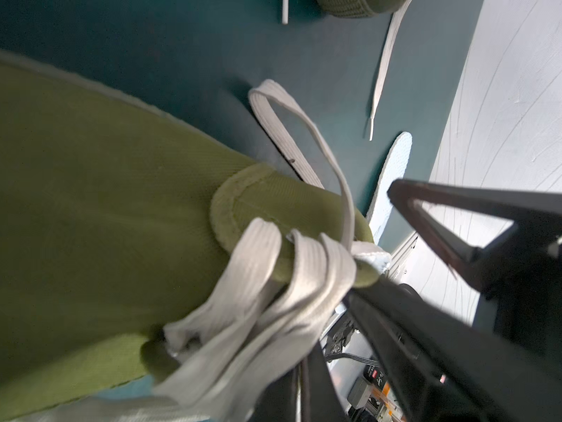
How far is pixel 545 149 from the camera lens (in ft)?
1.28

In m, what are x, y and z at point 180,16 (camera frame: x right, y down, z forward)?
(-0.040, -0.074, 0.097)

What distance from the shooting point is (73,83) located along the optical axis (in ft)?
0.28

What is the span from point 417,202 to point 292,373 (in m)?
0.11

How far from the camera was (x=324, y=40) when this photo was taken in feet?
0.50

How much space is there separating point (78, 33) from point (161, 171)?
0.157ft

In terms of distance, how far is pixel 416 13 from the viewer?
0.22m

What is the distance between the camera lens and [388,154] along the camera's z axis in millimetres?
290

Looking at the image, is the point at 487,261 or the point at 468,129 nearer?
the point at 487,261

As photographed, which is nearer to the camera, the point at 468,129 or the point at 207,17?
the point at 207,17

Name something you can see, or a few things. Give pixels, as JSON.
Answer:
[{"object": "laces", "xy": [255, 278]}, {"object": "tongue", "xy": [284, 219]}]

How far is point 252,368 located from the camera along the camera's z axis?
7.3 centimetres

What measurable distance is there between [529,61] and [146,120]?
595 mm

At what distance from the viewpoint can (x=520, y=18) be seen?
364mm

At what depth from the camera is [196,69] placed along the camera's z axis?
4.26 inches

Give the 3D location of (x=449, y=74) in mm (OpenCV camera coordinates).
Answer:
(272, -206, 356)

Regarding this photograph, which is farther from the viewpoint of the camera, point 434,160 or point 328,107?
point 434,160

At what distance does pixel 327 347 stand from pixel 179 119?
0.36 metres
